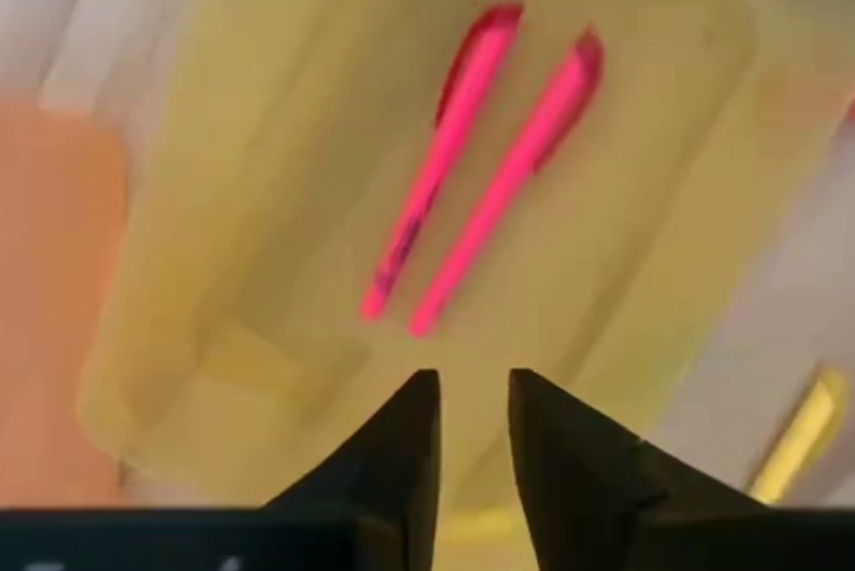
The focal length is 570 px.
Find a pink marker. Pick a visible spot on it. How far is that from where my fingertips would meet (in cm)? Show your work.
Where the fingertips would meet: at (478, 400), depth ≈ 11.0 cm
Pink marker: at (567, 95), depth ≈ 21.7 cm
Ahead = object depth − fingertip depth = 21.7 − 11.0 = 10.7 cm
Right of the fingertips ≈ 4.4 cm
Down from the fingertips ≈ -9.8 cm
Distance = √(ahead² + right² + down²) = √(10.7² + 4.4² + (-9.8)²) = 15.2 cm
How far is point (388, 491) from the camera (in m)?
0.062
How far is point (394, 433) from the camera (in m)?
0.078
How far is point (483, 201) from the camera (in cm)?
23.5
